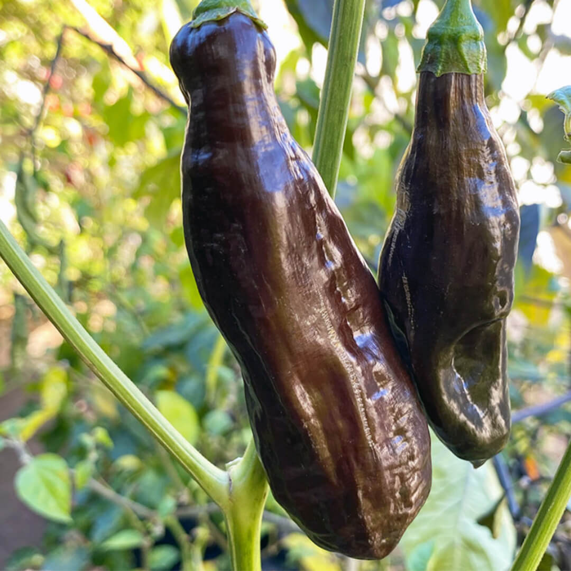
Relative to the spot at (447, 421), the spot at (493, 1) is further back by 0.108 m.
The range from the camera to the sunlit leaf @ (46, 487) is 0.396 m.
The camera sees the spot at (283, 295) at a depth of 0.238 m.
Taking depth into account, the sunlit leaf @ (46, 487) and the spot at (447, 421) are 0.220 m apart.
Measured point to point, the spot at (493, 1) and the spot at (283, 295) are 0.198 m apart.
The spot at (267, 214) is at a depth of 0.235 m.
